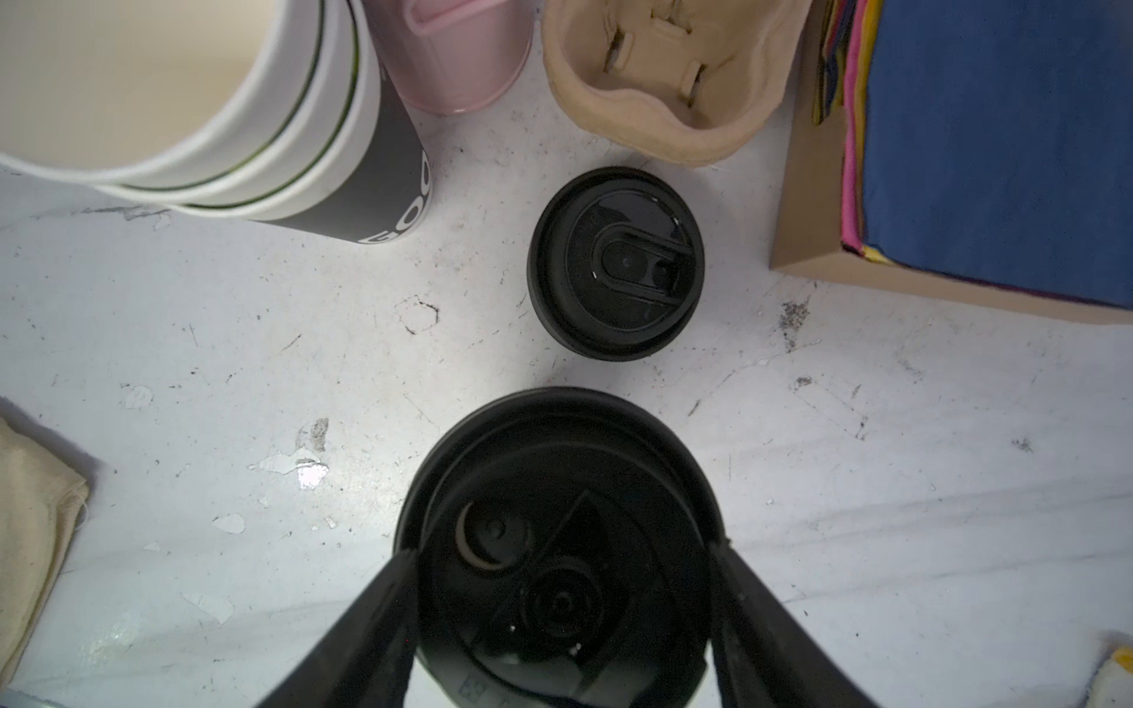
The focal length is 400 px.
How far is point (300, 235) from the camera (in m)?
0.223
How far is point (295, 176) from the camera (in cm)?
11.2
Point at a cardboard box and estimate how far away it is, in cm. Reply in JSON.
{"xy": [808, 254], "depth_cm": 19.4}
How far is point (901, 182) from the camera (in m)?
0.174
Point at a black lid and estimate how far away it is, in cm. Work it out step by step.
Location: (615, 259)
Edge pixels: (531, 246), (702, 282)
Span in pixels = √((702 − 531)² + (282 − 246)²) = 175 px
Actual span ≈ 8.1 cm
Distance = focal length × actual span ÷ span in pixels = 400 × 8.1 ÷ 175 = 18.5 cm
